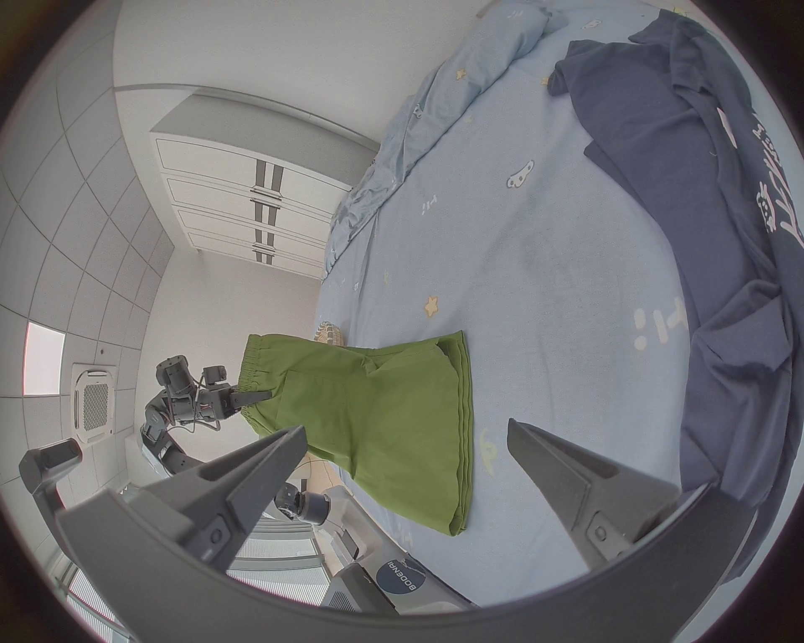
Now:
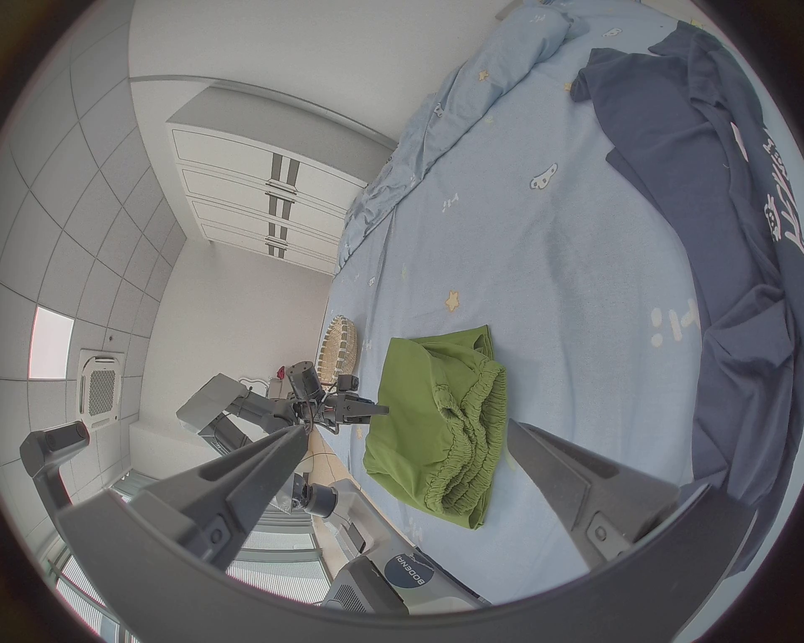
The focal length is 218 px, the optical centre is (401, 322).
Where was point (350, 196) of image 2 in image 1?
[335, 200]
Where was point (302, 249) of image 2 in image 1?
[289, 254]
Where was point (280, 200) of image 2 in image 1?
[266, 206]
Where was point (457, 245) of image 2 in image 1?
[436, 248]
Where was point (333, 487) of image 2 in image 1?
[325, 495]
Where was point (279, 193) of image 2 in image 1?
[264, 199]
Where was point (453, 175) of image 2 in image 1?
[432, 177]
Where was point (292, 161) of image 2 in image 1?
[275, 167]
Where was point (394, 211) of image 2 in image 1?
[376, 215]
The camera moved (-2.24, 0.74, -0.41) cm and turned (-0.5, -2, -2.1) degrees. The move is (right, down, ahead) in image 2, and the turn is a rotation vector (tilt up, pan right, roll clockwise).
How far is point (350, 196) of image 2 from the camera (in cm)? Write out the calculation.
In image 1: (335, 200)
Lens distortion: too large to triangulate
Depth ≈ 139.7 cm
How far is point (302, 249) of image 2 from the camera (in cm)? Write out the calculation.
In image 1: (289, 254)
Lens distortion: too large to triangulate
Depth ≈ 213.0 cm
